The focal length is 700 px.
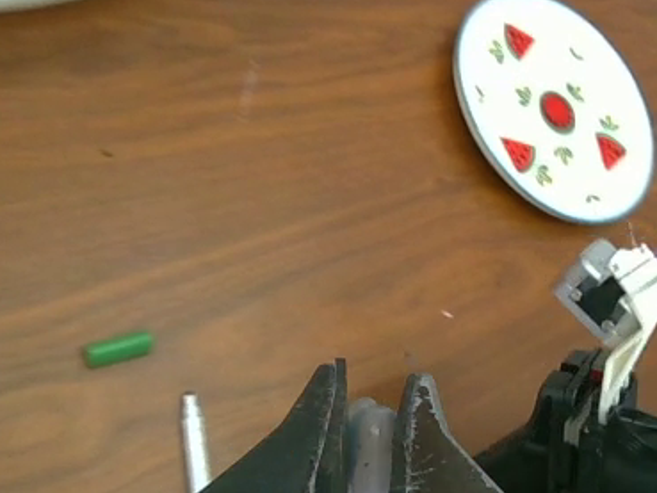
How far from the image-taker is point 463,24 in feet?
1.739

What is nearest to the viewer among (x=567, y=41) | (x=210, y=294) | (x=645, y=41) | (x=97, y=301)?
(x=97, y=301)

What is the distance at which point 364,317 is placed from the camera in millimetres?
434

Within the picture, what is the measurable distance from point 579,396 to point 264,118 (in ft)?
0.855

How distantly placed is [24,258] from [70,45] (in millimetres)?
130

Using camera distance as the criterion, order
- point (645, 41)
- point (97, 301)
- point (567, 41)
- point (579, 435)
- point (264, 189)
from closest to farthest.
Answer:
point (579, 435), point (97, 301), point (264, 189), point (567, 41), point (645, 41)

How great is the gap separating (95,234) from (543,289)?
0.309 meters

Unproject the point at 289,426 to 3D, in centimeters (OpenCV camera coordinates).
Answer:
(-0.6, 2.8, 10.8)

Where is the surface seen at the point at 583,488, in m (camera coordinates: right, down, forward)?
(0.113, 0.108, 0.295)

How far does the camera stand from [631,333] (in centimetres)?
28.9

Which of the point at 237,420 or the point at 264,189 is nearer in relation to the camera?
the point at 237,420

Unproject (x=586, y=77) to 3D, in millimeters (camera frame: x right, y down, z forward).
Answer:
(226, -149, 591)

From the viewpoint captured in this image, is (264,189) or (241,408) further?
(264,189)

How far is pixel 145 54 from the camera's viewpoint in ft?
1.425

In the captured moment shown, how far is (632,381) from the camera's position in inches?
13.14

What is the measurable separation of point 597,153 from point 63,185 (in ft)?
1.340

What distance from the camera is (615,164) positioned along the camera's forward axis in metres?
0.569

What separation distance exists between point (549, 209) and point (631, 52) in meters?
0.250

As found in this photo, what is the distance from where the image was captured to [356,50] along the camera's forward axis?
1.656ft

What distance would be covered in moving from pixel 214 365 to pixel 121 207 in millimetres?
100

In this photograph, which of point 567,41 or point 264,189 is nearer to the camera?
point 264,189

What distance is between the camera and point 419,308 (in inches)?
17.84

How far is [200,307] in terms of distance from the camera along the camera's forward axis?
0.396 meters
